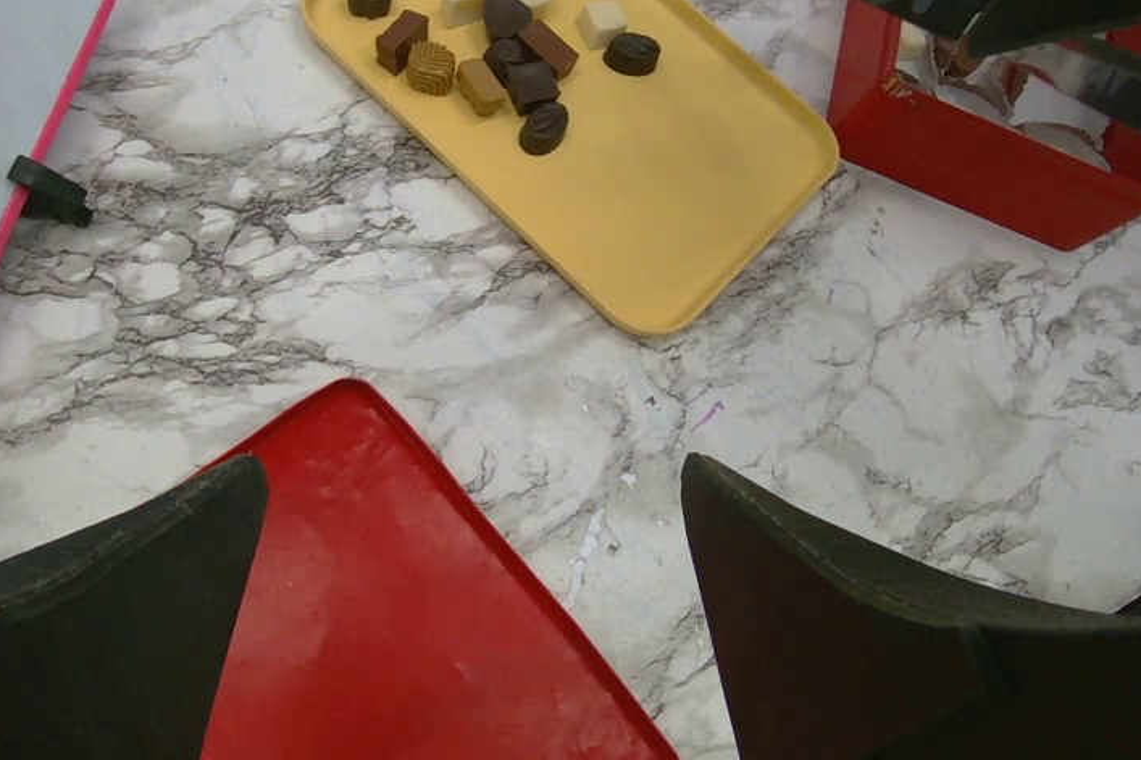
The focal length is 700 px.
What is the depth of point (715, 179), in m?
0.44
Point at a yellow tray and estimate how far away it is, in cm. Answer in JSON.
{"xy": [696, 155], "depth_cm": 44.3}
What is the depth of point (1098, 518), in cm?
41.5
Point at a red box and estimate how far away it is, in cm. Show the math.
Position in the image: (957, 155)
Endpoints: (836, 71), (1140, 215)
Size in pixels = sqrt((1140 - 836)^2 + (215 - 71)^2) = 336 px
Real size ≈ 20.8 cm
Distance from the camera = focal length * real size / size in pixels = 700 * 20.8 / 336 = 43.3 cm
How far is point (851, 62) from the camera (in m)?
0.47
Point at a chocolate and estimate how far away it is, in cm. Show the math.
Position in the image: (633, 50)
Endpoints: (604, 54), (659, 54)
Size in pixels = 659 - 604 = 55 px
Real size ≈ 3.5 cm
Distance from the camera = focal length * real size / size in pixels = 700 * 3.5 / 55 = 44.5 cm
